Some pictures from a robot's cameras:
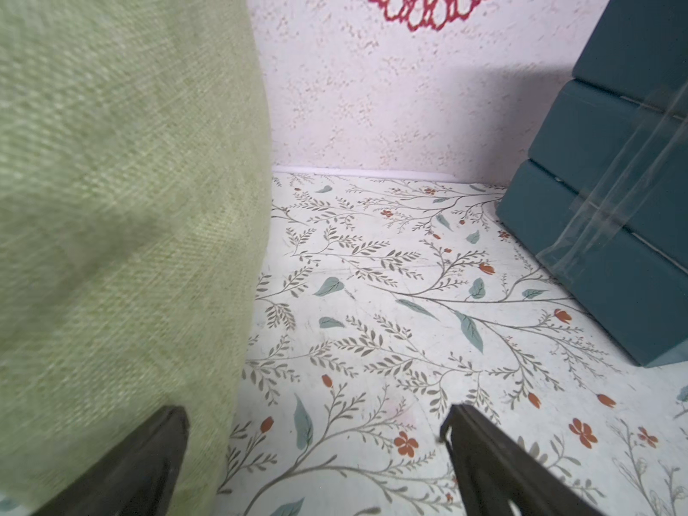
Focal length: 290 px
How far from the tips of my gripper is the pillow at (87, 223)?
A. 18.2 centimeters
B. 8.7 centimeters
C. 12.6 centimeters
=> B.
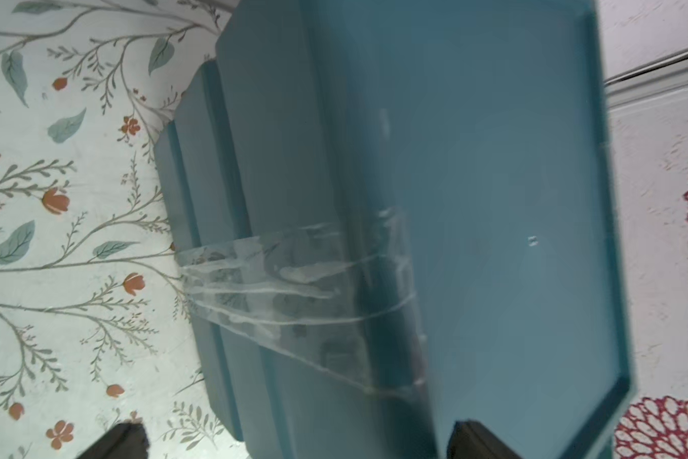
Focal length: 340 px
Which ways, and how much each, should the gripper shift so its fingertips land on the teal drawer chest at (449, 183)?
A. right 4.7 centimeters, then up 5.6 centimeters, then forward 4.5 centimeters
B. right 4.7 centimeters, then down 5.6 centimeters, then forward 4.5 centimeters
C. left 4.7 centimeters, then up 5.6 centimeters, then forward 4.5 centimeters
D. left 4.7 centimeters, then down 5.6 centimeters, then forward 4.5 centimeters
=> A.
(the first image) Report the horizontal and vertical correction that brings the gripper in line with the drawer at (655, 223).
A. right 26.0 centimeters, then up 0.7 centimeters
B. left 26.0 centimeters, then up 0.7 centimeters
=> A.
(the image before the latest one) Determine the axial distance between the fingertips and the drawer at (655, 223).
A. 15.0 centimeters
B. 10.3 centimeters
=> A.
